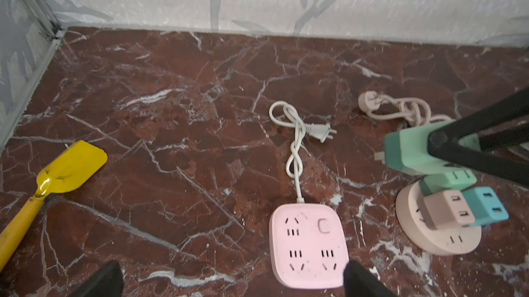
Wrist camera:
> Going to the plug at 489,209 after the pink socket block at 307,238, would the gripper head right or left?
right
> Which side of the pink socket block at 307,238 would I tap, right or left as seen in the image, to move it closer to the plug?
left
